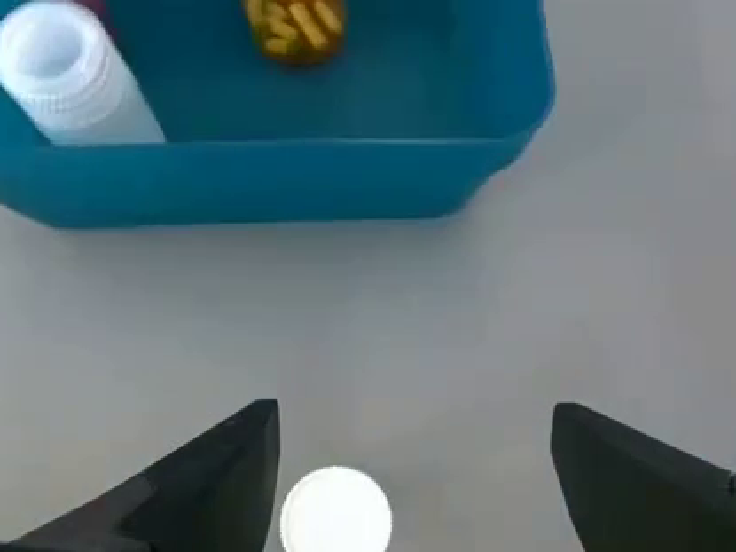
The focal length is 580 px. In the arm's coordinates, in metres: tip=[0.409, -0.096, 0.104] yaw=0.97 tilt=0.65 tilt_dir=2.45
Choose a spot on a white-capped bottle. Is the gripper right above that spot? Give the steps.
White-capped bottle: pixel (64, 73)
Where the gripper would land: (380, 459)
Gap right in the picture ≈ -0.089 m
Gap up in the picture ≈ 0.093 m
Picture right, in the arm's axes = (cos(yaw), sin(yaw)) = (cos(0.97), sin(0.97)) = (0.565, 0.825)
Picture up, in the arm's axes = (-sin(yaw), cos(yaw)) = (-0.825, 0.565)
Move = gap right × picture right + gap up × picture up = -0.089 × (0.565, 0.825) + 0.093 × (-0.825, 0.565) = (-0.127, -0.021) m
Target = tip + move = (0.409, -0.096) + (-0.127, -0.021) = (0.282, -0.117) m
Distance to move = √((-0.127)² + (-0.021)²) = 0.129 m
Lined up (within 0.02 m)? 0.129 ≥ 0.02, so no
